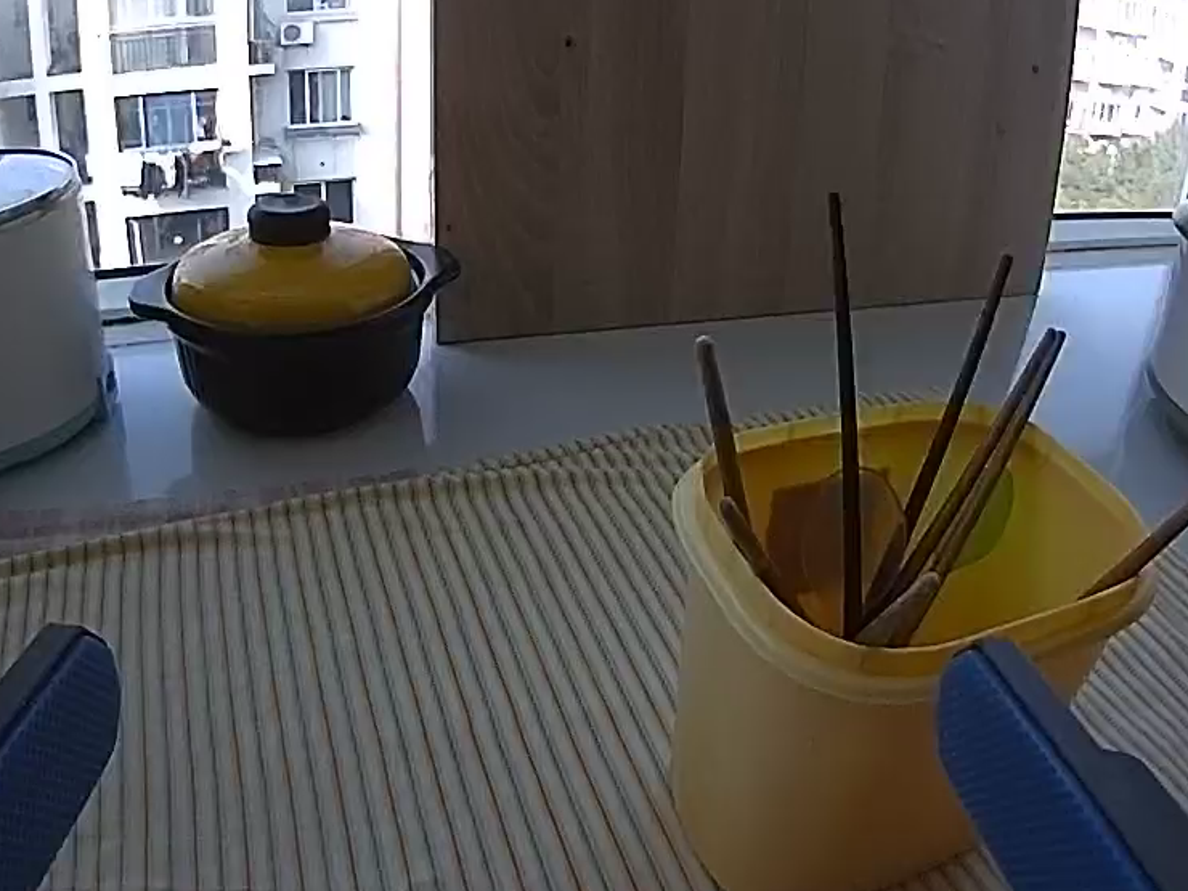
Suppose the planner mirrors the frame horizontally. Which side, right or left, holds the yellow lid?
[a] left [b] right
b
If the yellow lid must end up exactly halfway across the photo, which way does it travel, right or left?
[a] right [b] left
a
